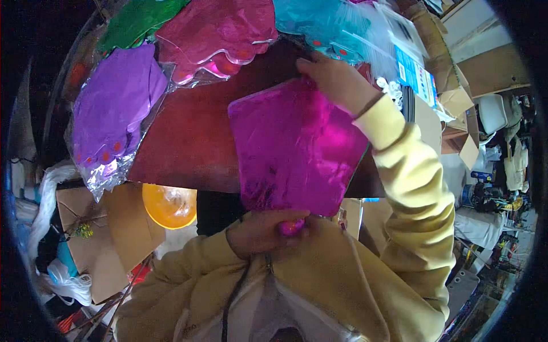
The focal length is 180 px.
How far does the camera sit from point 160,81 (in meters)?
0.22

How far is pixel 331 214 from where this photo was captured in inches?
10.93

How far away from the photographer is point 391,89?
0.30m

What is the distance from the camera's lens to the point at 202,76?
0.24m

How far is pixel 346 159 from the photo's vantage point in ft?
0.94

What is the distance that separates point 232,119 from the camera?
0.839 feet

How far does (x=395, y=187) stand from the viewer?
190mm

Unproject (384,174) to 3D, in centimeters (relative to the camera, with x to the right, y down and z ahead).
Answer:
(15.2, 0.8, 20.9)

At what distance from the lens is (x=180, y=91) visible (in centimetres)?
24.5

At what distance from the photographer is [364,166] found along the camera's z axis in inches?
11.52
